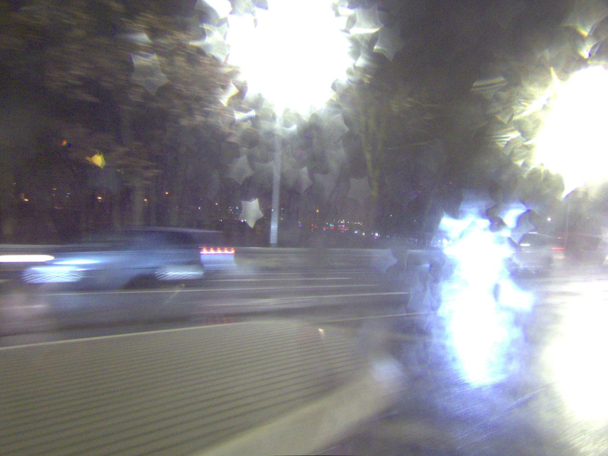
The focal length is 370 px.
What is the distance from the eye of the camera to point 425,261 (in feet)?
51.6

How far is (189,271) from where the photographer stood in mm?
9585

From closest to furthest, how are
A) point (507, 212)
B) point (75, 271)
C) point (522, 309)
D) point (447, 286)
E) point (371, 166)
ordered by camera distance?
point (522, 309)
point (75, 271)
point (447, 286)
point (371, 166)
point (507, 212)

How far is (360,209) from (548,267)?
8537 mm

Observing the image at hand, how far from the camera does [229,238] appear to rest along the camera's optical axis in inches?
399

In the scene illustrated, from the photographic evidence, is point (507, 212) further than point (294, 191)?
No

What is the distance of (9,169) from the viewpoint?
16.1 metres

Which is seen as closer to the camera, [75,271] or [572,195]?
[75,271]

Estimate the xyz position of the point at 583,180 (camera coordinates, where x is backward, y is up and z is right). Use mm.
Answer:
(-21218, 2668, 16238)

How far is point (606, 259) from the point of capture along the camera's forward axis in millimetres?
21834

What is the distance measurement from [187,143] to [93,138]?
583 centimetres

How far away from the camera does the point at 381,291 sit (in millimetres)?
8650

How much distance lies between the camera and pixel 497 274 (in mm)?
13432

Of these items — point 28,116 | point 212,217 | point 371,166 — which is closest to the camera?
point 28,116

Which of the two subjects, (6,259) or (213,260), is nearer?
(213,260)

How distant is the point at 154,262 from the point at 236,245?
2068mm

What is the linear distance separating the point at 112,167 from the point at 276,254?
9.58 meters

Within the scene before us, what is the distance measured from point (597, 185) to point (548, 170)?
931cm

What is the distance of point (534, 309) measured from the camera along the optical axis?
23.0ft

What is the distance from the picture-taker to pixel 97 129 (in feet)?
50.6

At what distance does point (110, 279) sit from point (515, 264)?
44.1ft

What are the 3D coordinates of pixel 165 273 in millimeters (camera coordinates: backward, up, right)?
(-9485, -1106, -3461)

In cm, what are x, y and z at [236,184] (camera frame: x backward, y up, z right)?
(-1921, 215, -345)
